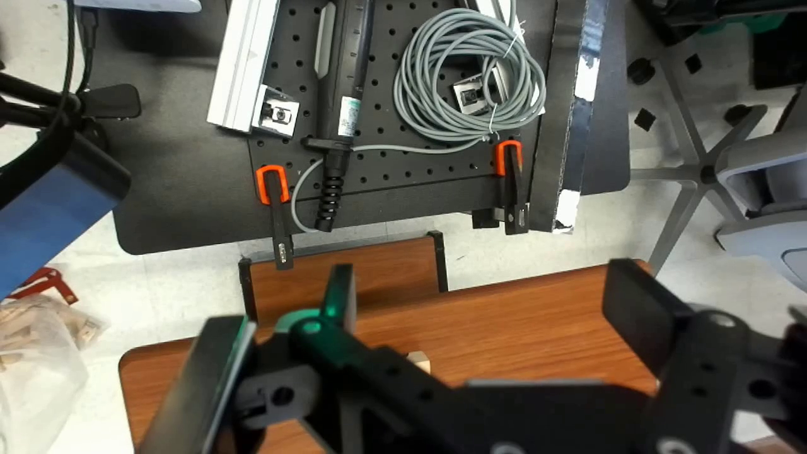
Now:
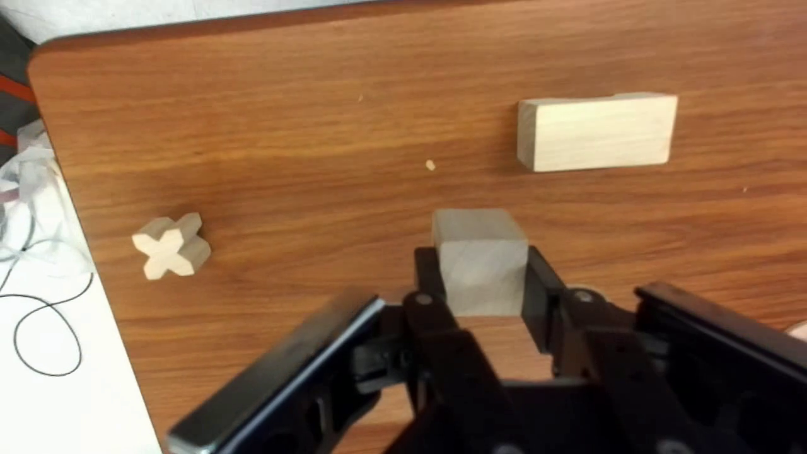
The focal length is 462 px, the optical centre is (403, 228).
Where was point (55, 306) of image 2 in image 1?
out of view
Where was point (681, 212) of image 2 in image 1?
hidden
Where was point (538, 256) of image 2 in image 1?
on the gripper
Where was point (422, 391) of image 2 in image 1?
on the gripper
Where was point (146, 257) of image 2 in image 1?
out of view
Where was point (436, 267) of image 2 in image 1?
on the gripper
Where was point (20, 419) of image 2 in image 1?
out of view
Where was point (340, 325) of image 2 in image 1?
on the gripper
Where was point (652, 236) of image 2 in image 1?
hidden
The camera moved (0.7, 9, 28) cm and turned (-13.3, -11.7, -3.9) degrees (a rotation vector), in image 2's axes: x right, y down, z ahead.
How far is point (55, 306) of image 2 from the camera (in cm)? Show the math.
Match in image 1: out of view, so can't triangulate
Depth ≈ 104.3 cm
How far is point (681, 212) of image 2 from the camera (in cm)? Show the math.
Match in image 1: hidden, so can't triangulate
Depth ≈ 24.7 cm
